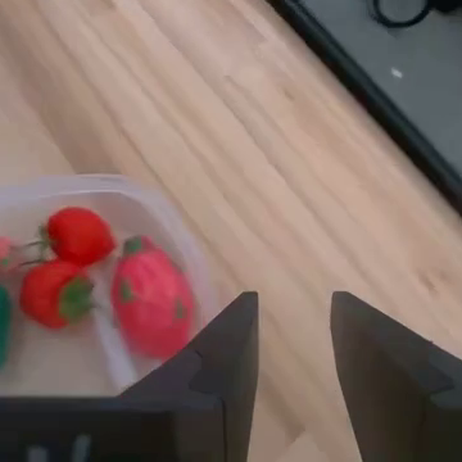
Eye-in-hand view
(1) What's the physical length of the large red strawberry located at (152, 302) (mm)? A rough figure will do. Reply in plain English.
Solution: It's 72 mm long.
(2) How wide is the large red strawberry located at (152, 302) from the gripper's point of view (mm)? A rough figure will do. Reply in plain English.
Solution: It measures about 48 mm.
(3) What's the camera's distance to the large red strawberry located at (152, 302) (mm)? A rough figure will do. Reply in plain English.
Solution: 243 mm from the camera.
